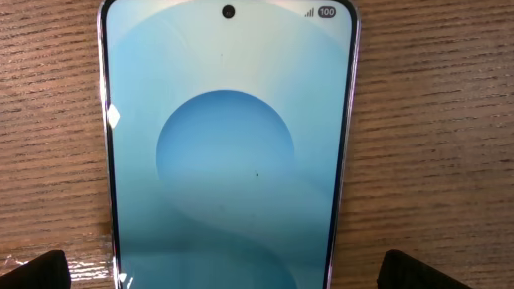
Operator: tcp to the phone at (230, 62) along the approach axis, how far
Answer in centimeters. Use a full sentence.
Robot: Moving straight along its axis, the tool tip reaches the level of the phone at (230, 62) after 2.1 cm.
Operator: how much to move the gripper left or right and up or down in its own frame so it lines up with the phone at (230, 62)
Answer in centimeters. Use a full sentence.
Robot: To center the phone at (230, 62) on the tool axis, the gripper moves 0.2 cm right and 5.5 cm up.
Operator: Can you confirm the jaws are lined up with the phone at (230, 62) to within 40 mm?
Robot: nope
